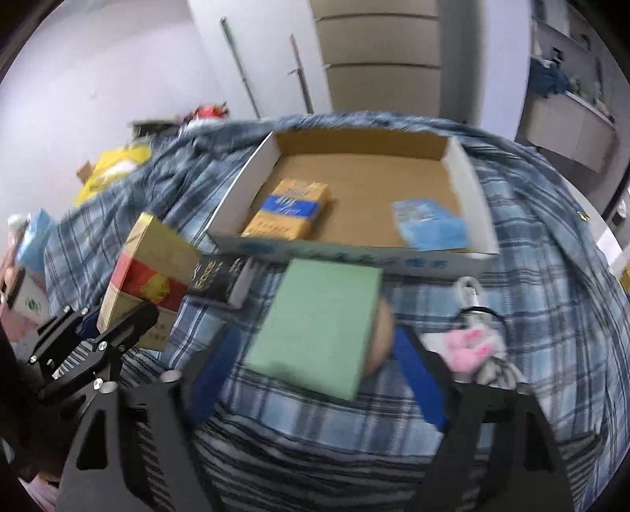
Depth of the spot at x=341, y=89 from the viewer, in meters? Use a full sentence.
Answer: The camera is separated from the spot at x=341, y=89 by 0.906 m.
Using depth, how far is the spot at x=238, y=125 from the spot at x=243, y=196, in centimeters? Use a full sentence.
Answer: A straight line from the spot at x=238, y=125 to the spot at x=243, y=196 would be 19.6 cm long.
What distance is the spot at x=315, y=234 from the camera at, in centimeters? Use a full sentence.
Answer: The range from the camera to the spot at x=315, y=234 is 22.9 cm.
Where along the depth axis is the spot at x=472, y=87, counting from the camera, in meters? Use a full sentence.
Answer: The range from the camera to the spot at x=472, y=87 is 0.834 m.
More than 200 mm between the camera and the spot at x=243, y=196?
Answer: yes
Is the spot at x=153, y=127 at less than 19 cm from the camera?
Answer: no
